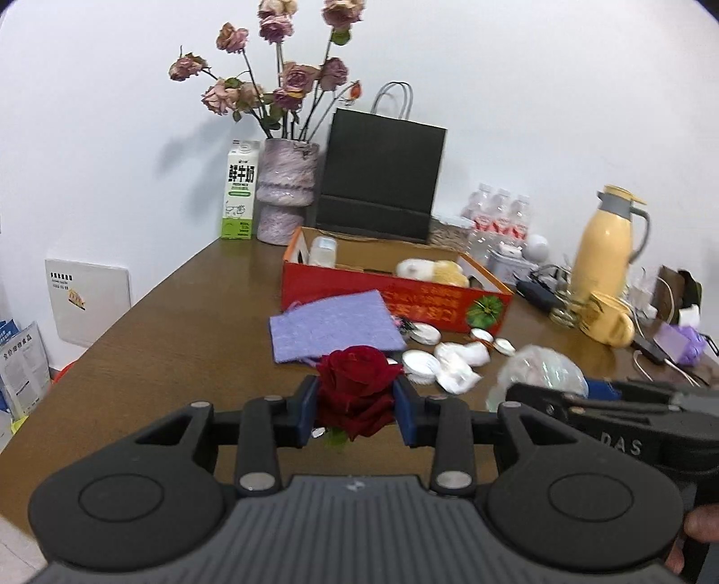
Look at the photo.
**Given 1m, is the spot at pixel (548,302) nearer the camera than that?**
yes

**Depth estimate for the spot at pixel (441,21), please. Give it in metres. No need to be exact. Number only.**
0.62

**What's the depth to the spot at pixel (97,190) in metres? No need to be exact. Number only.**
0.75

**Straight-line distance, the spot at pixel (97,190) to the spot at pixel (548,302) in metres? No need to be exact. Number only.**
1.24

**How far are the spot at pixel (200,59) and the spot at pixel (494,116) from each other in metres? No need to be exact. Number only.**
0.72

